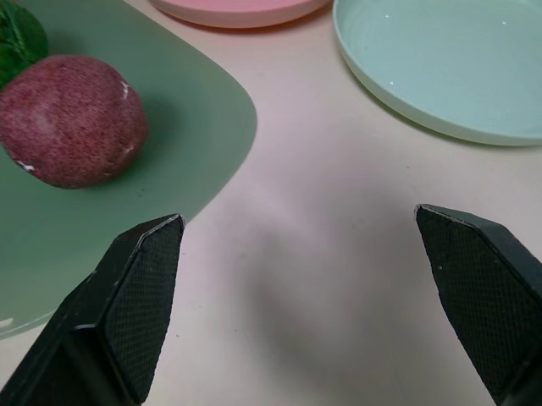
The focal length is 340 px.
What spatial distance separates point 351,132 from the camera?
204mm

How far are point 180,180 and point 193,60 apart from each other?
102mm

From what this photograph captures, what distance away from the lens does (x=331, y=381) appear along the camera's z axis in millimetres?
136

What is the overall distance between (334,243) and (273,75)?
127mm

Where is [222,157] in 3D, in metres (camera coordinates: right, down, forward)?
(-0.025, -0.026, 0.192)

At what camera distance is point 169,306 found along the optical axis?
8.5cm

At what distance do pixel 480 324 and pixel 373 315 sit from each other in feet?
0.262

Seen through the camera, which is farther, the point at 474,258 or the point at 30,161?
the point at 30,161

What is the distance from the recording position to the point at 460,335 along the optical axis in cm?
7.9

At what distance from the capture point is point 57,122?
5.39 inches

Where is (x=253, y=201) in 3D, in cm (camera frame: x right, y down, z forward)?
(-0.7, 0.0, 17.9)

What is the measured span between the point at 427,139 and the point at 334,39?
0.103 meters

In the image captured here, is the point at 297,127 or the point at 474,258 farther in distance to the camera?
the point at 297,127

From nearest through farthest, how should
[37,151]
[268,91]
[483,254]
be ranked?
[483,254] < [37,151] < [268,91]

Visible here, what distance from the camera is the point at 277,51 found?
0.240 metres

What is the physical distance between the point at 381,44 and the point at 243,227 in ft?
0.560

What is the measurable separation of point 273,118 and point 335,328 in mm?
128

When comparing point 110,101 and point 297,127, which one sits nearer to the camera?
point 110,101

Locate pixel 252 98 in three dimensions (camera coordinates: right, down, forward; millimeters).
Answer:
(-9, -68, 218)

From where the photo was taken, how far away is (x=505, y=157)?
19.6 cm

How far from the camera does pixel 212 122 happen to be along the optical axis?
0.204 meters

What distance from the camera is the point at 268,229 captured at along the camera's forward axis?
171 millimetres

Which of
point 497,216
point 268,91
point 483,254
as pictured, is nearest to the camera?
point 483,254
